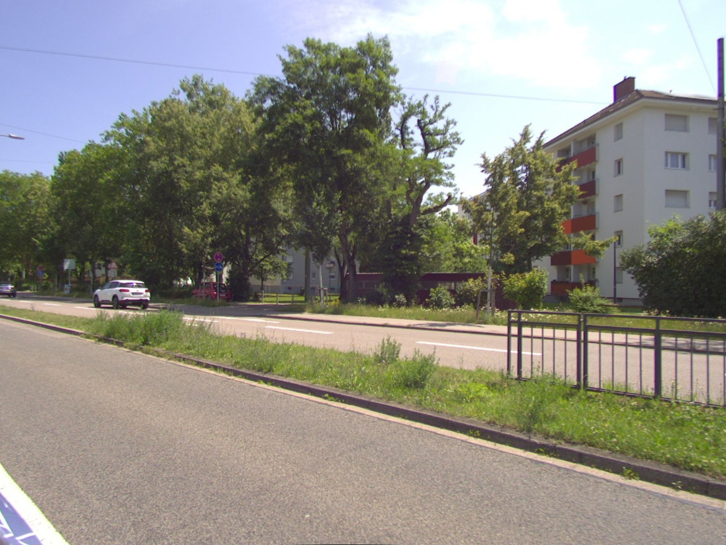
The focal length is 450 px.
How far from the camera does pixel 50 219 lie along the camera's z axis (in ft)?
174

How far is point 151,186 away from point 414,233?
22.2 metres

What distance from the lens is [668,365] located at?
8191 mm

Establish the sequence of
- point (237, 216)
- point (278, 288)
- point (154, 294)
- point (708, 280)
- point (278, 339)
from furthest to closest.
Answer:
point (278, 288)
point (237, 216)
point (154, 294)
point (708, 280)
point (278, 339)

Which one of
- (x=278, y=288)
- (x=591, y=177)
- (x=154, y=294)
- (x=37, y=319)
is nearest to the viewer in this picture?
(x=37, y=319)

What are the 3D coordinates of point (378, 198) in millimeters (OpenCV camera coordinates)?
(936, -4533, 28576)

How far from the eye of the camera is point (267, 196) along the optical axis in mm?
32913

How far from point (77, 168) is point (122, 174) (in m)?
5.76

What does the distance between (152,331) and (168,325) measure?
1.46 ft

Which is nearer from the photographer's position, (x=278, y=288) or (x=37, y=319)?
(x=37, y=319)

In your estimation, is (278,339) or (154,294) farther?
(154,294)

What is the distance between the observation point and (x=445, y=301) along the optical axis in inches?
930

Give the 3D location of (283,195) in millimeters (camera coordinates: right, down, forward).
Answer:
(-6575, -6190, 37292)

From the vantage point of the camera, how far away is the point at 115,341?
1005 cm

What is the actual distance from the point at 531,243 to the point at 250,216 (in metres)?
18.6

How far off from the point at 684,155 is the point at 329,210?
2729cm

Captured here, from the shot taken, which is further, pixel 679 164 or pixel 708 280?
pixel 679 164

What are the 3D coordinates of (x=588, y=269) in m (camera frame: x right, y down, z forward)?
(19.00, -0.26, 38.85)

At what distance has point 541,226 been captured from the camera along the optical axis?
28207 millimetres

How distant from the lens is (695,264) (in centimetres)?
1657

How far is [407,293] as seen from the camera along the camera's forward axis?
26775 mm

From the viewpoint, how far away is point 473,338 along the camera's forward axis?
12412 millimetres

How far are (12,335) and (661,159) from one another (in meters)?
38.1
